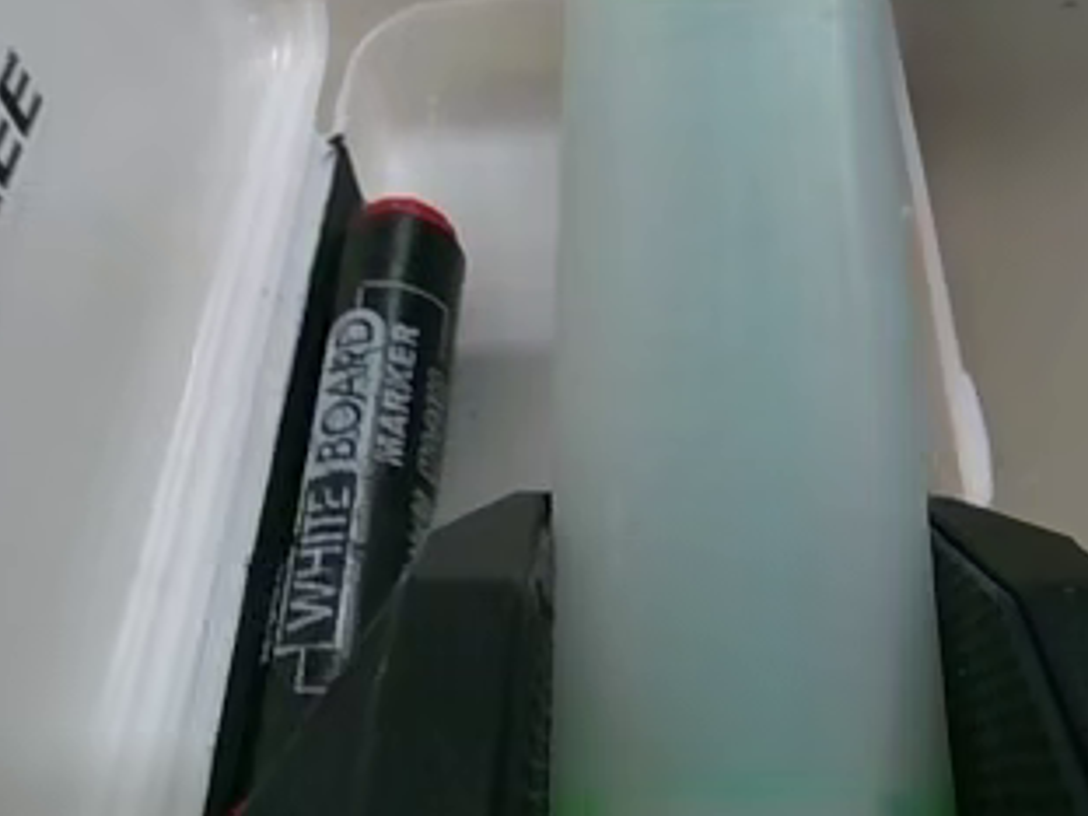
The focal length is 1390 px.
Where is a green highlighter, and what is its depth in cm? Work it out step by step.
Pixel: (732, 625)
Edge pixels: (557, 595), (932, 595)
Apparent size = 932 − 557 = 375 px
Physical size ≈ 2.4 cm
Distance from the camera = focal length × physical size ÷ apparent size = 1390 × 2.4 ÷ 375 = 8.9 cm
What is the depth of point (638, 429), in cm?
9.5
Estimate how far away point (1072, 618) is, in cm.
7.6
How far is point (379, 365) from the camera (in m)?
0.18
